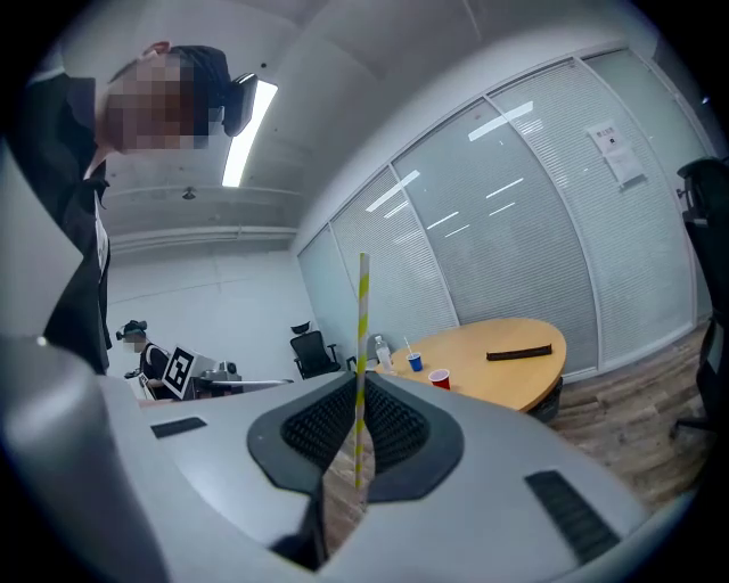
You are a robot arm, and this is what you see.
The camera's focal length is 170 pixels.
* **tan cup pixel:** Not in the image
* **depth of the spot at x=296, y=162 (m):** 2.2
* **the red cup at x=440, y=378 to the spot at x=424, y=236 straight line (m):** 1.2
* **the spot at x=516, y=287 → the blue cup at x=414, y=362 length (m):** 1.0
